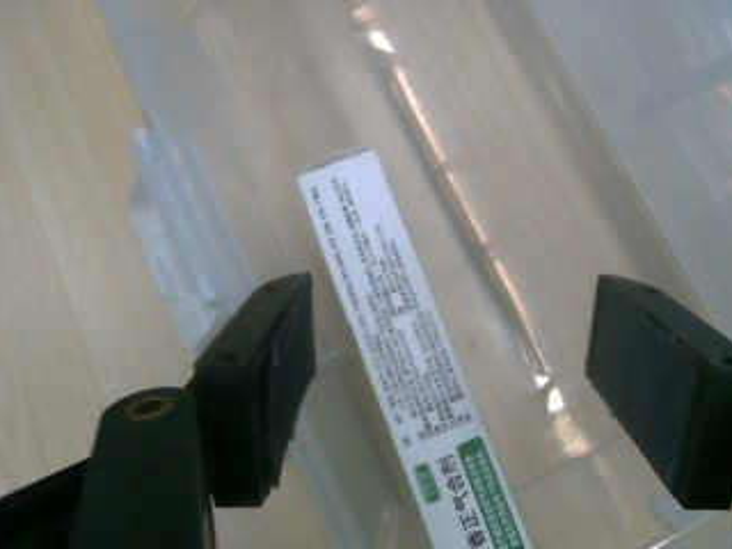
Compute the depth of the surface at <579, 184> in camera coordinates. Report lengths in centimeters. It's roughly 25.6 centimeters from the lens.
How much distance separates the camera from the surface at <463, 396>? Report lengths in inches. The camera is 6.0 inches from the surface at <463, 396>.
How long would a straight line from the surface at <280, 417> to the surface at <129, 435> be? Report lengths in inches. I get 0.9 inches.
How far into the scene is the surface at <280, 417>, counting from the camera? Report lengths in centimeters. I'd say 8.0 centimeters.
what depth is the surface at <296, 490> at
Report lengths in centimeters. It's roughly 24.4 centimeters from the lens.
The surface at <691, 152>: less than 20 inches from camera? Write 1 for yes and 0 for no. 1
